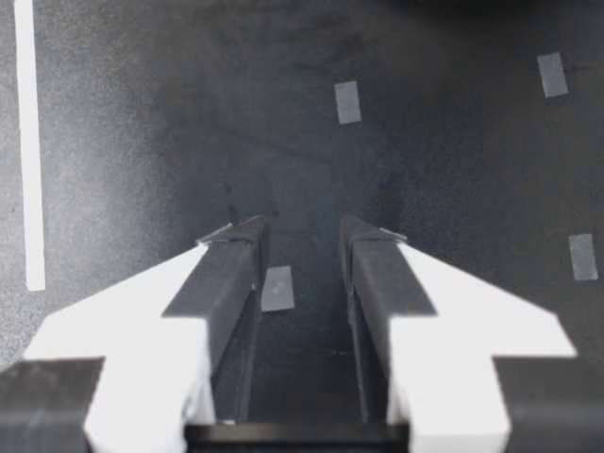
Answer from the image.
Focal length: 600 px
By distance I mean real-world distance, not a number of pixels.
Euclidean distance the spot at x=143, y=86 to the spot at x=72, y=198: 6.3 cm
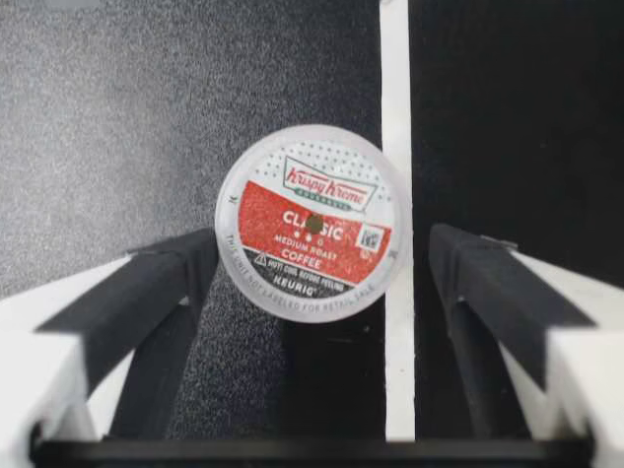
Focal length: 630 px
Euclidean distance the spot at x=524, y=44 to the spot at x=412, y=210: 6.3 cm
